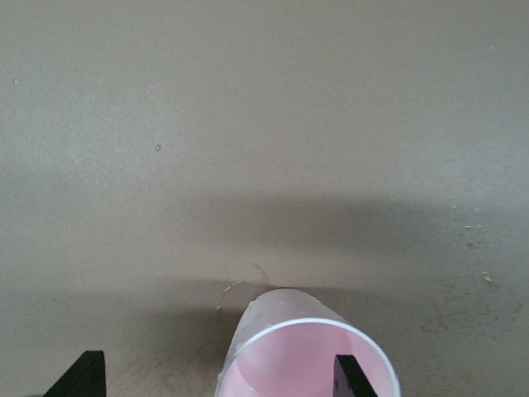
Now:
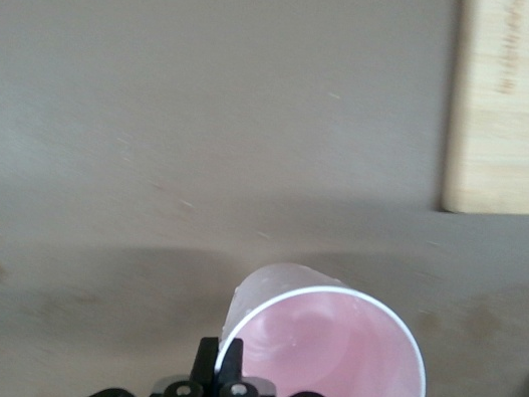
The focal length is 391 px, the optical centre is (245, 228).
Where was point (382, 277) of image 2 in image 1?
out of view
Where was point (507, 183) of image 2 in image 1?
out of view
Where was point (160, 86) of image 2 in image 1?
[507, 178]
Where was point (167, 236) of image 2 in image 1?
[493, 338]
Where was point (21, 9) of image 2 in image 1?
[376, 97]
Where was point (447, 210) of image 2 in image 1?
out of view
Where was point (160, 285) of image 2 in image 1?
[479, 390]
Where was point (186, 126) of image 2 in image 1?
out of view
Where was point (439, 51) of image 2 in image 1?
out of view
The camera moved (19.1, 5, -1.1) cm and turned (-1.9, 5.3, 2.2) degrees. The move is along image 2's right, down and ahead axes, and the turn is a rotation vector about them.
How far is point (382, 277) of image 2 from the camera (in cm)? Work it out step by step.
Match in image 1: out of view, so can't triangulate
Depth by eye ≈ 29.5 cm
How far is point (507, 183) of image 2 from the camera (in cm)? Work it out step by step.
Match in image 1: out of view, so can't triangulate
Depth by eye ≈ 28.5 cm
